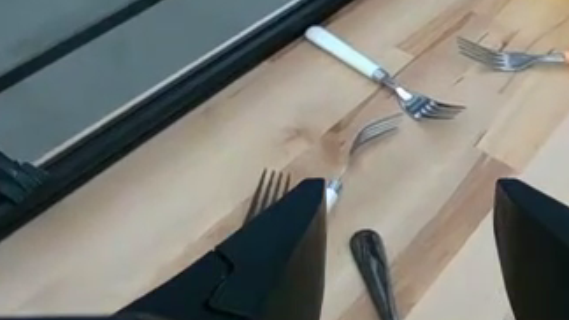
Question: If the white handle at (320,36) stays put, does the gripper need to shift left to align with it?
(A) No
(B) Yes
Answer: B

Question: The white handle at (320,36) is the goal: which vertical direction on screen gets the dark handle at (366,243) there?
(A) up
(B) down
Answer: A

Question: Will the fingertips stop short of the white handle at (320,36) if the gripper is pushed forward 20 cm?
(A) No
(B) Yes
Answer: B

